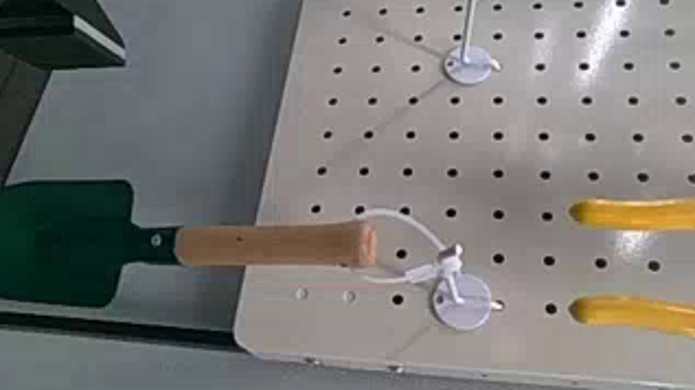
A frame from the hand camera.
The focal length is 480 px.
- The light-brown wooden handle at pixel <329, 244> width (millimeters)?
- 16 mm
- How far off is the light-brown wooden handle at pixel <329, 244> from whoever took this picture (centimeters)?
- 19.1 cm
